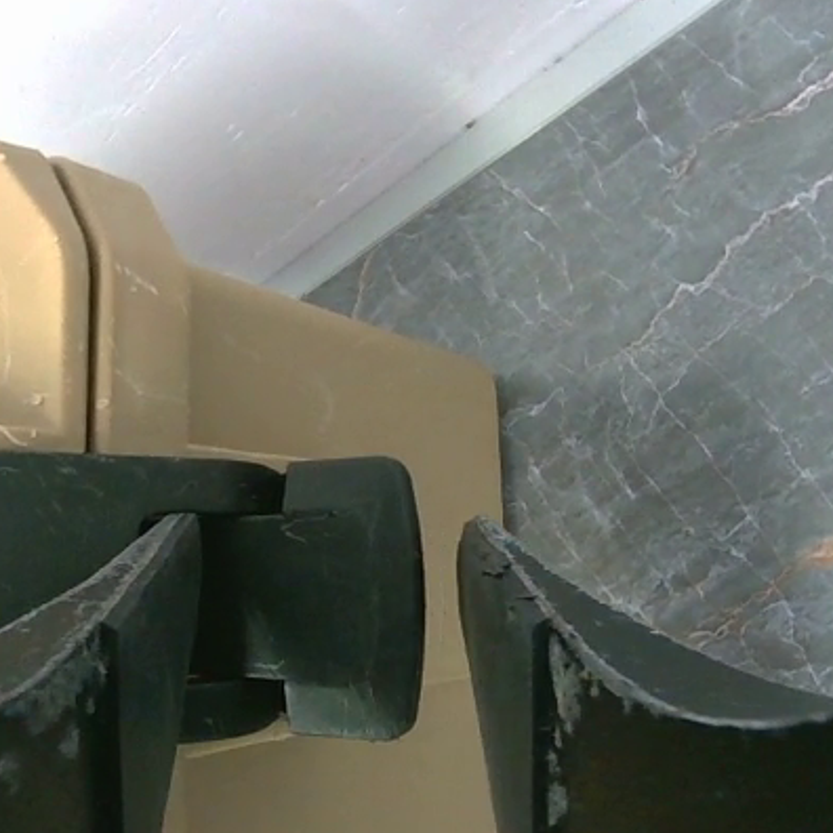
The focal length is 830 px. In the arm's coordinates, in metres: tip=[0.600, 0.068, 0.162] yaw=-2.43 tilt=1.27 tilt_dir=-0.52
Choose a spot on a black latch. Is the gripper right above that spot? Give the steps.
Black latch: at (339, 604)
Spot straight below the gripper: (323, 535)
Error right in the image ≈ 0.003 m
Error up in the image ≈ -0.012 m
Image right, in the arm's axes = (cos(yaw), sin(yaw)) = (cos(-2.43), sin(-2.43)) = (-0.757, -0.653)
Image up, in the arm's axes = (-sin(yaw), cos(yaw)) = (0.653, -0.757)
Move = error right * image right + error up * image up = 0.003 * (-0.757, -0.653) + (-0.012) * (0.653, -0.757) = (-0.010, 0.007) m
New position = tip + move = (0.600, 0.068) + (-0.010, 0.007) = (0.590, 0.075) m
Distance to move = sqrt((-0.010)^2 + 0.007^2) = 0.012 m
Lined up (within 0.02 m)? 0.012 < 0.02, so yes
